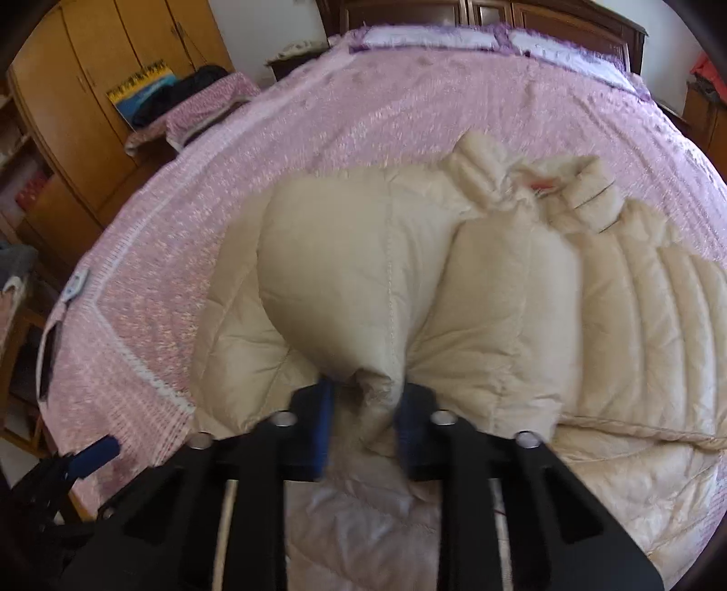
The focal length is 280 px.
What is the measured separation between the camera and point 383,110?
0.42 metres

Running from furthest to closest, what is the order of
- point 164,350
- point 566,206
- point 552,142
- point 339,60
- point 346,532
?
point 339,60 > point 552,142 > point 164,350 > point 566,206 > point 346,532

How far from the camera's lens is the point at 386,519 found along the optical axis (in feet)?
0.35

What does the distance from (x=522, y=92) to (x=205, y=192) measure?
68.8cm

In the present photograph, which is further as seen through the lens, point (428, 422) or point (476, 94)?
point (476, 94)

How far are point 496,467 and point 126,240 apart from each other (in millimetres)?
566

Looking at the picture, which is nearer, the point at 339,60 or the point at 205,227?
the point at 205,227

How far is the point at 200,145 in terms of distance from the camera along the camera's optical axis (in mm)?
521

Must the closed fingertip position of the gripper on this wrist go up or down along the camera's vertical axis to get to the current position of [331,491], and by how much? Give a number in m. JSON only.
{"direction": "down", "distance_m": 0.062}

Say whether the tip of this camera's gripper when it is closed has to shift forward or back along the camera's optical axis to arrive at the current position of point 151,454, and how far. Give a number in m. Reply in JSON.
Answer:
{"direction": "forward", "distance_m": 0.041}

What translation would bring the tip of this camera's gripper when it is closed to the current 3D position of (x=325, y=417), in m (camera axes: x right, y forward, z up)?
(-0.013, -0.043, -0.002)

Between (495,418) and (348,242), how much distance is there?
0.09 m

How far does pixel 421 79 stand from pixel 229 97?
128.4 centimetres

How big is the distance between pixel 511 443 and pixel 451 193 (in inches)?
7.71

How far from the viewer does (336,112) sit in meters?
0.45

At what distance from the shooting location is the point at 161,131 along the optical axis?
965mm

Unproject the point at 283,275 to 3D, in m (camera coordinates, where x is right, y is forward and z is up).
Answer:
(-0.031, 0.108, 0.010)

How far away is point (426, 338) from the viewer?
0.13 m

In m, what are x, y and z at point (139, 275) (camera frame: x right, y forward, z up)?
(-0.310, 0.304, 0.036)

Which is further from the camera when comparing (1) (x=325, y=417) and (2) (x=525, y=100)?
(2) (x=525, y=100)

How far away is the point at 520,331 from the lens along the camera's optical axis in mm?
112

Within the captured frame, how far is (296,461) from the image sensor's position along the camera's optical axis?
2.62 inches

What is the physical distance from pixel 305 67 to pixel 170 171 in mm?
819

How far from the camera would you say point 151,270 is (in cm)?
30.2

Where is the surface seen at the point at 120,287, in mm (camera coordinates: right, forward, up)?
(-354, 301, 20)

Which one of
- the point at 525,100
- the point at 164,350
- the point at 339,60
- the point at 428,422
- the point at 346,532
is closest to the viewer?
the point at 428,422

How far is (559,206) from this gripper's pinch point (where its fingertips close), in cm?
21.4
